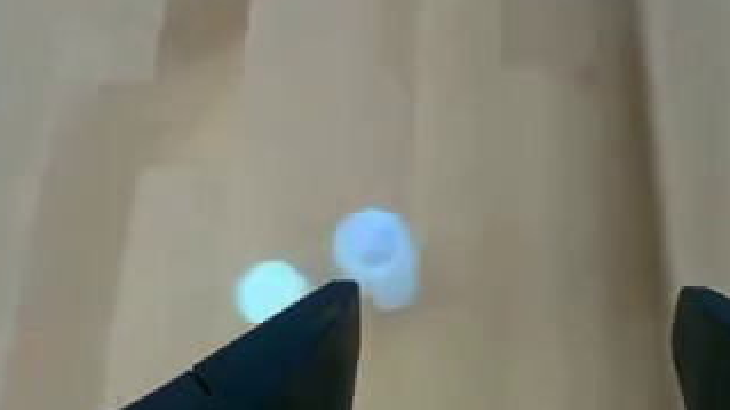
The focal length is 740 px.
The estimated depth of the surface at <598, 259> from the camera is 348 millimeters.
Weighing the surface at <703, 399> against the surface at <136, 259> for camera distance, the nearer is the surface at <703, 399>.
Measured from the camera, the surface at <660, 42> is 330 millimeters away.
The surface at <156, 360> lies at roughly 364 millimeters from the camera.
